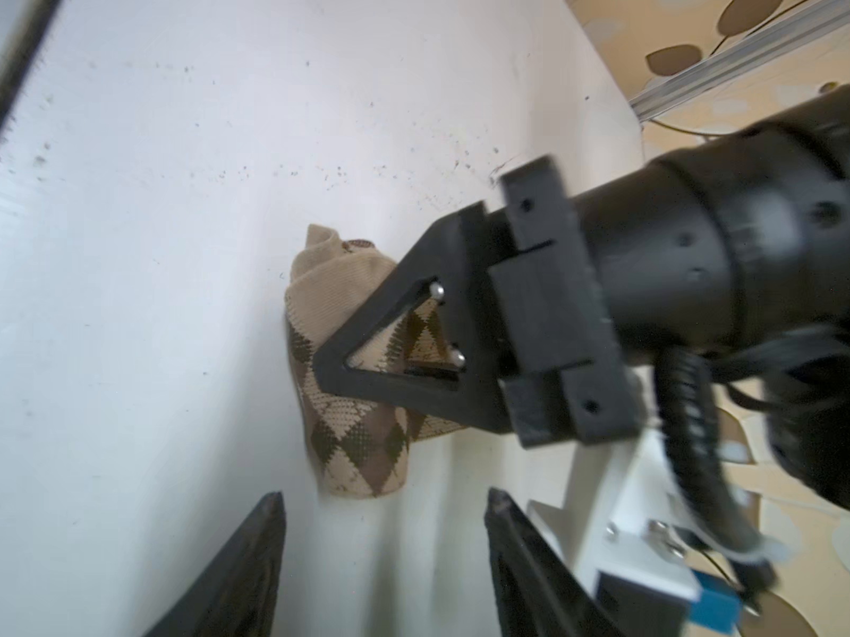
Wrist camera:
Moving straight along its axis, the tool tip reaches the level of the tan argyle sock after 4.4 centimetres.
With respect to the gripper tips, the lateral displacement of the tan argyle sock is 0.8 centimetres left.
